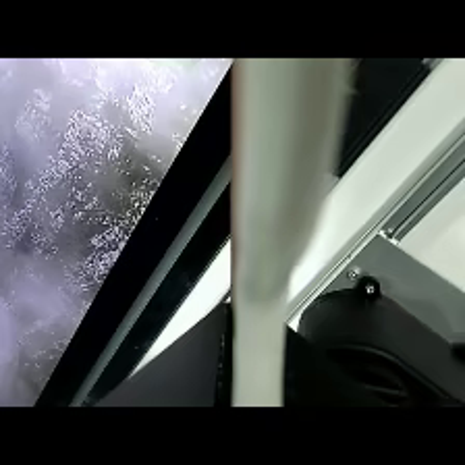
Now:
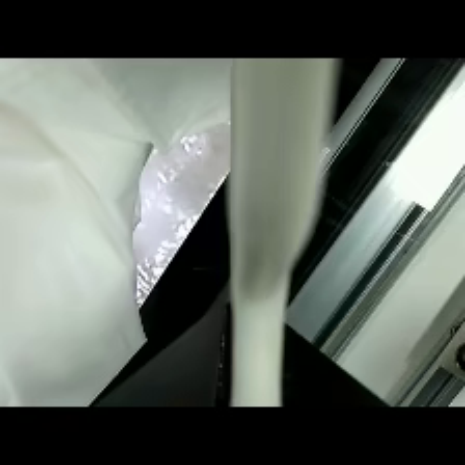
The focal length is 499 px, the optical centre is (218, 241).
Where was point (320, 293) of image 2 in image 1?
out of view
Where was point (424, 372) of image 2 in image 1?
out of view
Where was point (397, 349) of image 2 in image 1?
out of view
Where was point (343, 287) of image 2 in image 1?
out of view
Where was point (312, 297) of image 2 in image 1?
out of view
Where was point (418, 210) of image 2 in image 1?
out of view
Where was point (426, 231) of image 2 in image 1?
out of view
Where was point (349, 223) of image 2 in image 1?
out of view
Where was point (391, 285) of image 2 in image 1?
out of view
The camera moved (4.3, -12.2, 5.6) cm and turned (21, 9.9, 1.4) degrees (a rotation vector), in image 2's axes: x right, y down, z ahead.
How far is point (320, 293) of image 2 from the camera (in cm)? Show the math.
In image 1: out of view, so can't triangulate
Estimated depth ≈ 31.3 cm
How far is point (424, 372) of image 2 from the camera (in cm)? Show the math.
In image 1: out of view, so can't triangulate
Estimated depth ≈ 29.6 cm
